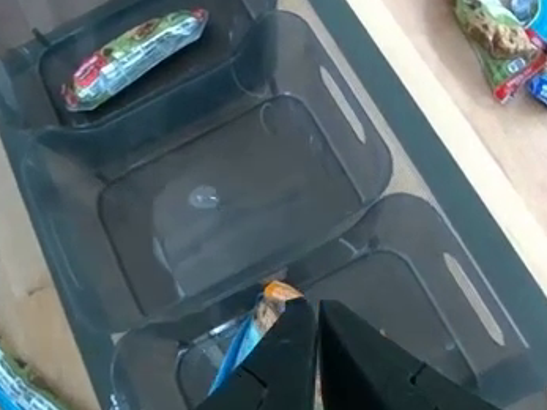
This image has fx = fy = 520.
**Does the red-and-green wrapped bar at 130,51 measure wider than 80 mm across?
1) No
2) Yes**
1) No

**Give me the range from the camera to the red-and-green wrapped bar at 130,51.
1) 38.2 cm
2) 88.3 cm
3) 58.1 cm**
1) 38.2 cm

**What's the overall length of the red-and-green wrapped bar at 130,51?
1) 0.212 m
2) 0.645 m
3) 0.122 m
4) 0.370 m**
3) 0.122 m

